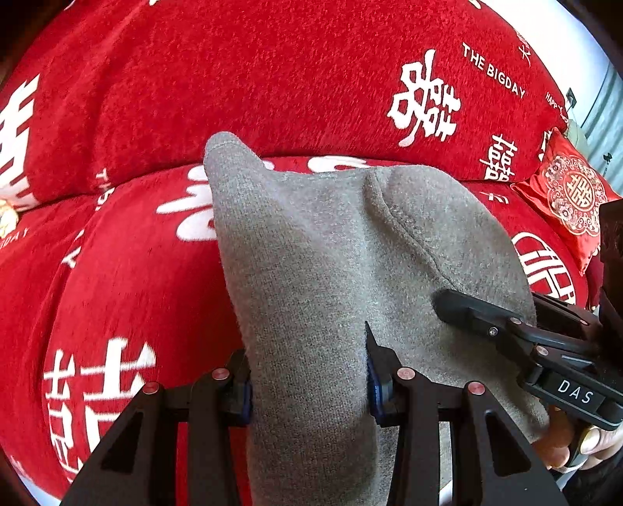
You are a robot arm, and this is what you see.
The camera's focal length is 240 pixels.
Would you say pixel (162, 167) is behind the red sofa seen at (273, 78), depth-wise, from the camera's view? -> Yes.
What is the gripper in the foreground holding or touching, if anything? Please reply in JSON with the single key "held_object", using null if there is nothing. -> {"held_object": "grey knitted fabric item"}
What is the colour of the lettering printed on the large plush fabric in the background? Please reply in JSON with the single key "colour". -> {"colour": "white"}
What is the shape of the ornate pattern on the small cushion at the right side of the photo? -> Round, like a medallion
